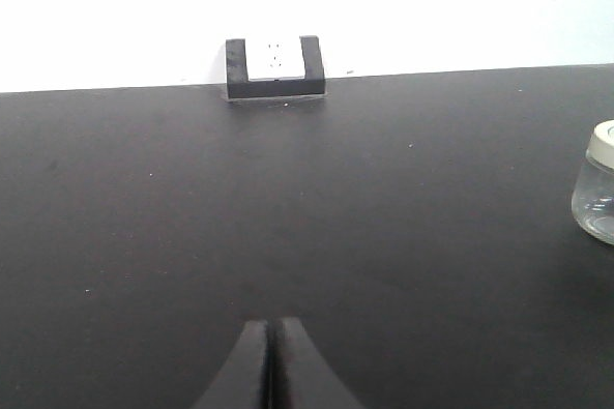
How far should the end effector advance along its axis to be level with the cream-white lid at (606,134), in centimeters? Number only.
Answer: 27.8
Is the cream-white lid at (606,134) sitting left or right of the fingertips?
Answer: right
